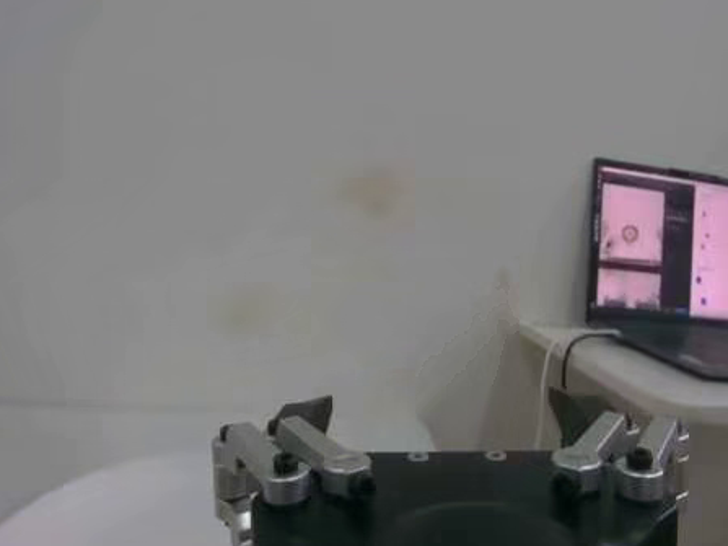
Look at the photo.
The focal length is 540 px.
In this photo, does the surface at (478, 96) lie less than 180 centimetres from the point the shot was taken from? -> Yes
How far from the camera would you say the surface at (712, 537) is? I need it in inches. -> Approximately 33.1 inches
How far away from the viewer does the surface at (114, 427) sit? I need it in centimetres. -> Approximately 67.6 centimetres
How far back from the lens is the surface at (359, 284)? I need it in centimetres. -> Approximately 77.0 centimetres
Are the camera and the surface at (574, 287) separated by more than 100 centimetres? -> No
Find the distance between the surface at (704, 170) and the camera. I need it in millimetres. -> Approximately 833 millimetres
